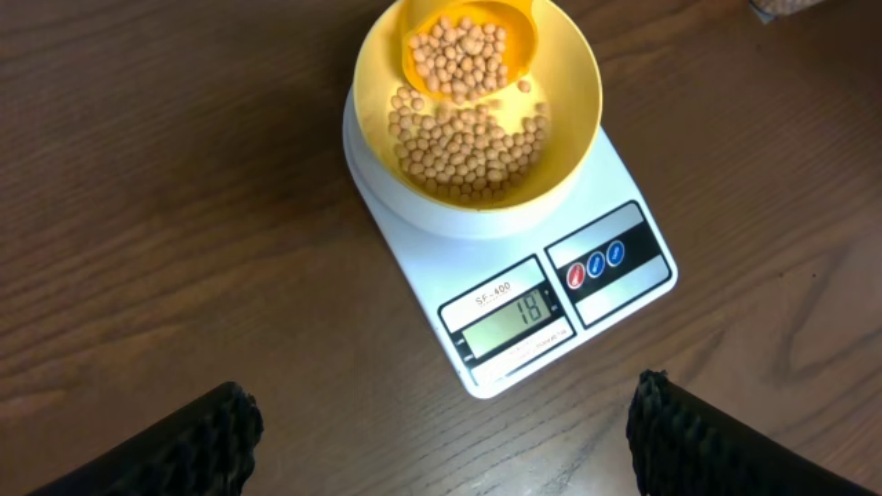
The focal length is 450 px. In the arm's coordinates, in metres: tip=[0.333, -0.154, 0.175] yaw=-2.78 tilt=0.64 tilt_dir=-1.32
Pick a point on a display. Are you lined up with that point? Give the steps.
Display: pixel (513, 320)
Spot straight below the gripper: (416, 357)
Gap right in the image ≈ 0.055 m
Gap up in the image ≈ 0.023 m
Image right, in the arm's axes = (cos(yaw), sin(yaw)) = (cos(-2.78), sin(-2.78)) = (-0.935, -0.354)
Image up, in the arm's axes = (-sin(yaw), cos(yaw)) = (0.354, -0.935)
Move = gap right × image right + gap up × image up = 0.055 × (-0.935, -0.354) + 0.023 × (0.354, -0.935) = (-0.043, -0.041) m
New position = tip + move = (0.333, -0.154) + (-0.043, -0.041) = (0.290, -0.195) m
Distance to move = √((-0.043)² + (-0.041)²) = 0.059 m
Lined up (within 0.02 m)? 0.059 ≥ 0.02, so no
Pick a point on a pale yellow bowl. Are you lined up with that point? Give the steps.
Pale yellow bowl: pixel (371, 95)
Spot straight below the gripper: (416, 357)
Gap right in the image ≈ -0.028 m
Gap up in the image ≈ 0.132 m
Image right, in the arm's axes = (cos(yaw), sin(yaw)) = (cos(-2.78), sin(-2.78)) = (-0.935, -0.354)
Image up, in the arm's axes = (-sin(yaw), cos(yaw)) = (0.354, -0.935)
Move = gap right × image right + gap up × image up = -0.028 × (-0.935, -0.354) + 0.132 × (0.354, -0.935) = (0.073, -0.114) m
New position = tip + move = (0.333, -0.154) + (0.073, -0.114) = (0.406, -0.268) m
Distance to move = √(0.073² + (-0.114)²) = 0.135 m
Lined up (within 0.02 m)? 0.135 ≥ 0.02, so no
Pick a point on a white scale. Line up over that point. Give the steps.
White scale: pixel (636, 262)
Spot straight below the gripper: (416, 357)
Gap right in the image ≈ 0.132 m
Gap up in the image ≈ 0.059 m
Image right, in the arm's axes = (cos(yaw), sin(yaw)) = (cos(-2.78), sin(-2.78)) = (-0.935, -0.354)
Image up, in the arm's axes = (-sin(yaw), cos(yaw)) = (0.354, -0.935)
Move = gap right × image right + gap up × image up = 0.132 × (-0.935, -0.354) + 0.059 × (0.354, -0.935) = (-0.103, -0.102) m
New position = tip + move = (0.333, -0.154) + (-0.103, -0.102) = (0.230, -0.256) m
Distance to move = √((-0.103)² + (-0.102)²) = 0.145 m
Lined up to begin with (within 0.02 m)? 0.145 ≥ 0.02, so no
